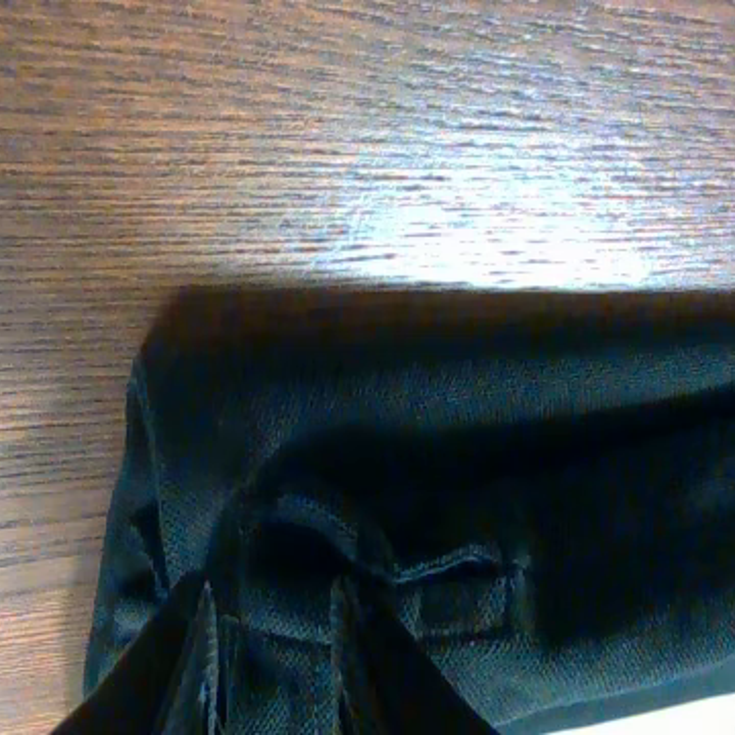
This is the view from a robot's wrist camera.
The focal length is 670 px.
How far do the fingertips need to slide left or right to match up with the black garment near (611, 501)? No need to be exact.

About 7 centimetres right.

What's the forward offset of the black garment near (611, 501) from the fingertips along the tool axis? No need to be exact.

The black garment near (611, 501): 4 centimetres.

